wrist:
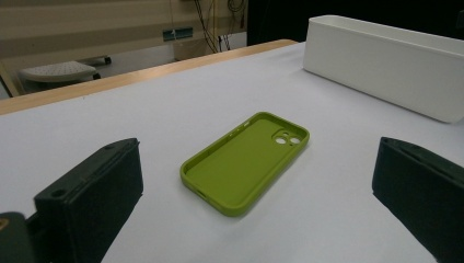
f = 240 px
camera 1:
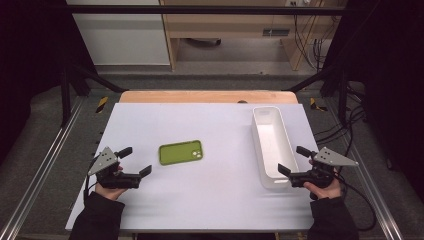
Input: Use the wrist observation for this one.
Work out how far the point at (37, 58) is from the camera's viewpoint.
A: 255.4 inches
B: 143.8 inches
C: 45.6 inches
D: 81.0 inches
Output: C
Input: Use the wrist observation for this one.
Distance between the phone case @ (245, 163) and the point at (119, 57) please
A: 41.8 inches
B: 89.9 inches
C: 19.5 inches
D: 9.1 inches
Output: B
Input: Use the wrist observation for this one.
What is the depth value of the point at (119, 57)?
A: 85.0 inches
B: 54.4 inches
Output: A
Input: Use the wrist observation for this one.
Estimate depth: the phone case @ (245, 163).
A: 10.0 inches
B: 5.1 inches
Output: A
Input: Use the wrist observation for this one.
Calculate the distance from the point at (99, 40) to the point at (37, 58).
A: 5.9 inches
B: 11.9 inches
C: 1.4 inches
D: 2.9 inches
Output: B
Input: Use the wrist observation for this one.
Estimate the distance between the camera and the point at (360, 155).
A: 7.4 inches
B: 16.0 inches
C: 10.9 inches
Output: C
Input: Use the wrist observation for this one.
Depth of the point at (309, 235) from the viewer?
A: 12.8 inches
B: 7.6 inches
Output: B
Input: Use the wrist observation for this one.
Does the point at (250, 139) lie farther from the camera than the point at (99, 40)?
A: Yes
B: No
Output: B
